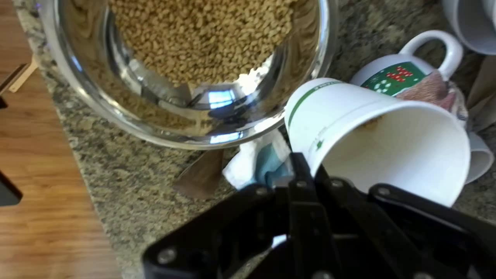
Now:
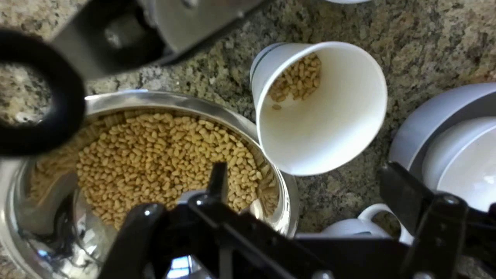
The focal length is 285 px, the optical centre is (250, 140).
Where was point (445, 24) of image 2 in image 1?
out of view
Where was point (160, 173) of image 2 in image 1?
[191, 7]
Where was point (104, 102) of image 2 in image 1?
out of view
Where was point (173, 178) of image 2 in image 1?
[206, 13]
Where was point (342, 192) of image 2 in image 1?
[384, 24]
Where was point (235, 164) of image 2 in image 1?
out of view
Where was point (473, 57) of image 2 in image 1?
out of view
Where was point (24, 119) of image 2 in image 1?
out of view
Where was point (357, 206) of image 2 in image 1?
[399, 42]
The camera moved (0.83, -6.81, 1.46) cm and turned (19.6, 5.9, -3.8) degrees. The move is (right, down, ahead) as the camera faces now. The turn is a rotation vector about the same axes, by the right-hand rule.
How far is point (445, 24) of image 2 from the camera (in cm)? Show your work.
Match in image 1: out of view, so can't triangulate
Estimated depth ≈ 27.6 cm
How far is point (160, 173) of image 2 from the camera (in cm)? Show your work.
Match in image 1: (191, 7)
Lens distortion: small
With the camera's turn undone = (191, 7) rotated by (-19.6, -5.9, 3.8) degrees = (172, 107)
Disparity in y = 107 - 173 = -66 px
Pixels from centre = 107 - 140 = -33 px
Depth = (focal length × move down - pixels from centre × move ahead) / disparity = (285 × (-6.81) - (-33) × 1.46) / (-66) = (-1940.85 - (-48.18)) / (-66) = -1892.67 / (-66) = 28.7 cm
